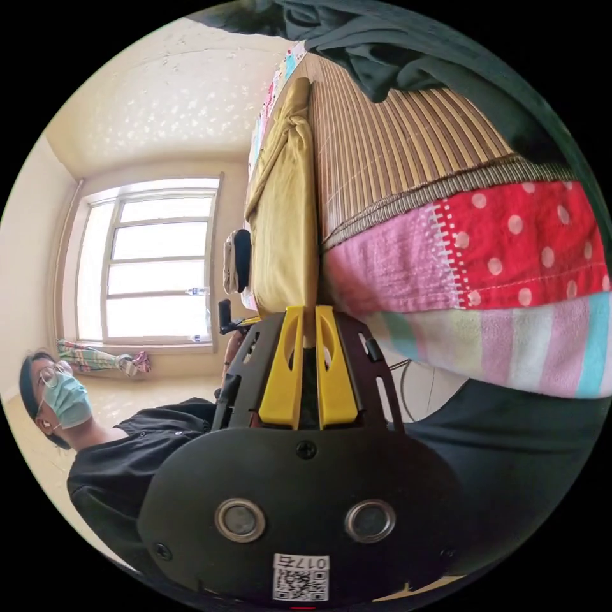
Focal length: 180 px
**Question:** What's the z-distance of the spot at pixel (x=350, y=409) from the camera?
A. 6 cm
B. 28 cm
C. 61 cm
D. 13 cm
**Answer:** A

**Question:** What's the distance to the spot at pixel (x=184, y=269) from the camera position?
A. 20 cm
B. 80 cm
C. 162 cm
D. 40 cm
**Answer:** C

**Question:** I'd like the distance from the camera to the spot at pixel (x=187, y=393).
A. 260 cm
B. 129 cm
**Answer:** B

**Question:** What's the 3D distance the spot at pixel (x=187, y=393) to the spot at pixel (x=184, y=269)?
A. 37 cm
B. 125 cm
C. 68 cm
**Answer:** B

**Question:** Please tell me the depth of the spot at pixel (x=227, y=231) as seen from the camera.
A. 362 cm
B. 239 cm
C. 158 cm
D. 548 cm
**Answer:** C

**Question:** What distance is there between the spot at pixel (x=340, y=287) and the spot at pixel (x=227, y=231)?
A. 345 cm
B. 182 cm
**Answer:** B

**Question:** Can you measure the spot at pixel (x=438, y=225) to the spot at pixel (x=350, y=409)?
A. 10 cm
B. 1 cm
C. 2 cm
D. 5 cm
**Answer:** A

